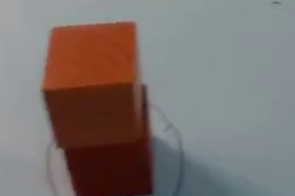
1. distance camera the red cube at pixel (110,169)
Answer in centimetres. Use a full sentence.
The red cube at pixel (110,169) lies at roughly 44.7 centimetres from the camera.
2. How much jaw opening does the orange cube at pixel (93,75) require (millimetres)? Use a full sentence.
The width across the orange cube at pixel (93,75) works out to 50 millimetres.
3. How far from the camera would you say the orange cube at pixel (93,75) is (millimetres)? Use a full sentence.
The range from the camera to the orange cube at pixel (93,75) is 398 millimetres.
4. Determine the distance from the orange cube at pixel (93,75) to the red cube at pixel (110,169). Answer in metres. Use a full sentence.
distance from the orange cube at pixel (93,75) to the red cube at pixel (110,169) is roughly 0.071 metres
